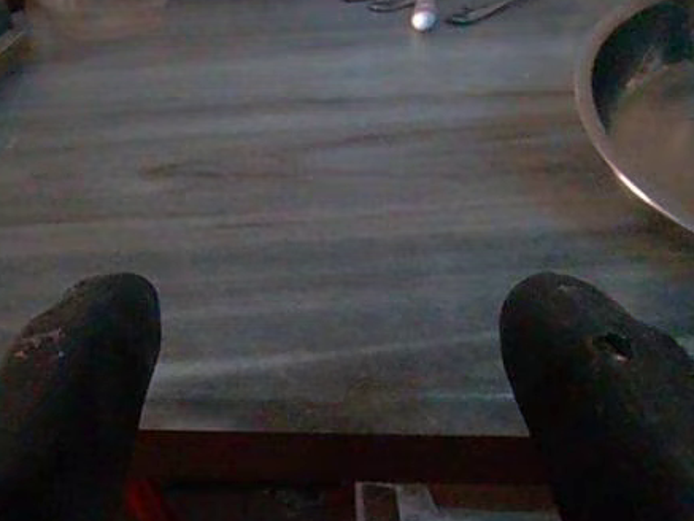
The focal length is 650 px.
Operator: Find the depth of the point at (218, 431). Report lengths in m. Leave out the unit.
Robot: 0.159
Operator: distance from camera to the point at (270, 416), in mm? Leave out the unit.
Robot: 158
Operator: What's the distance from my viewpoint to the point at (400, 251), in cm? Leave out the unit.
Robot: 21.0
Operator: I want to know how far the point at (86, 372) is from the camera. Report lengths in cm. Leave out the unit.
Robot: 7.2
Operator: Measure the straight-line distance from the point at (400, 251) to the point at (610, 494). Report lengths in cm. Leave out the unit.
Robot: 14.2
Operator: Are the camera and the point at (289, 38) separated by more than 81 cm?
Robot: No
